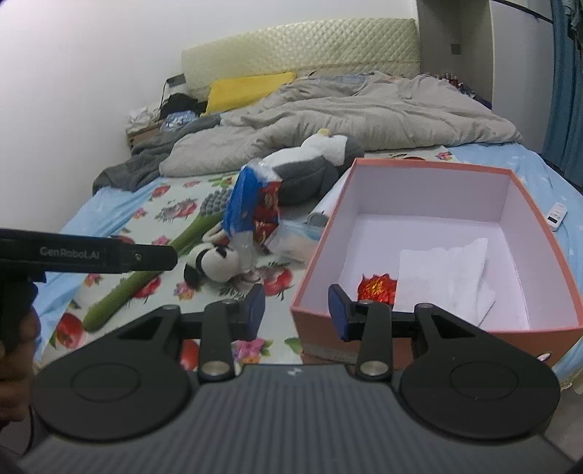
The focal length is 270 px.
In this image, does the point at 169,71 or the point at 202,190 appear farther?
the point at 169,71

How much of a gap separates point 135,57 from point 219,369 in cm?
248.8

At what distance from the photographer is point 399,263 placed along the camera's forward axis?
404mm

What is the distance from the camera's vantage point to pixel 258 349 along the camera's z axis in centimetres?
32.6

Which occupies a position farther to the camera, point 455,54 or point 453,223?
point 455,54

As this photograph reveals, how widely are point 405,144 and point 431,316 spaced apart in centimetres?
75.8

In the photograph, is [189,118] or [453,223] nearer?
[453,223]

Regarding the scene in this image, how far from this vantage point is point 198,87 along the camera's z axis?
1.832 m

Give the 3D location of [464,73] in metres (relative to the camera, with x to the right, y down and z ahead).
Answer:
(1.358, -1.231, 1.594)

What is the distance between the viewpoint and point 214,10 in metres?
1.520

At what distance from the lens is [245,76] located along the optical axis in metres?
1.773

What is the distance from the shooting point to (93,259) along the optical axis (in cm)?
10.7

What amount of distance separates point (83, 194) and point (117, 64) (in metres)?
1.039

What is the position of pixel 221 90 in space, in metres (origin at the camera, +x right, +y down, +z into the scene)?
(-0.527, -0.980, 1.716)

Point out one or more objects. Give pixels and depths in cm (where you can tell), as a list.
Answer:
- green long-handled brush (146, 274)
- open pink box (426, 166): 42.9 cm
- white cloth (443, 272): 36.6 cm
- white remote (556, 215)
- blue-and-red packet (251, 204): 47.2 cm
- grey-and-white penguin plush (310, 164): 54.2 cm

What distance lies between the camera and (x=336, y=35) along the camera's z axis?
1577 mm

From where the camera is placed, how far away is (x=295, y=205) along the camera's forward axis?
0.594 meters

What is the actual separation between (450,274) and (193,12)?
7.680 ft
